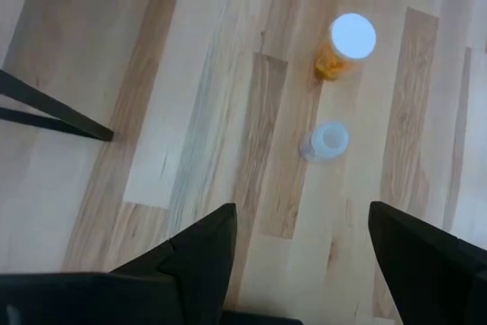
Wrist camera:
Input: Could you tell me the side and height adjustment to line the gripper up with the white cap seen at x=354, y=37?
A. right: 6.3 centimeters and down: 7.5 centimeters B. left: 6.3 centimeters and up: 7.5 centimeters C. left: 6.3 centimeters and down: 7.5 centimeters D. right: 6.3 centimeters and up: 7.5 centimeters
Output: D
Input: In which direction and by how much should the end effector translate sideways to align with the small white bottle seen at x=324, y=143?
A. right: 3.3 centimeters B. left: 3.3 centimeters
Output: A
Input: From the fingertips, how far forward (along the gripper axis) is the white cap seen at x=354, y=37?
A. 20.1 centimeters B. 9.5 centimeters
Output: A
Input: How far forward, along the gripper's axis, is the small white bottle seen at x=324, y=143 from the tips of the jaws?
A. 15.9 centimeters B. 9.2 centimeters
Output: A
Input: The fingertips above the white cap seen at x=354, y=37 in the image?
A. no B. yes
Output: A
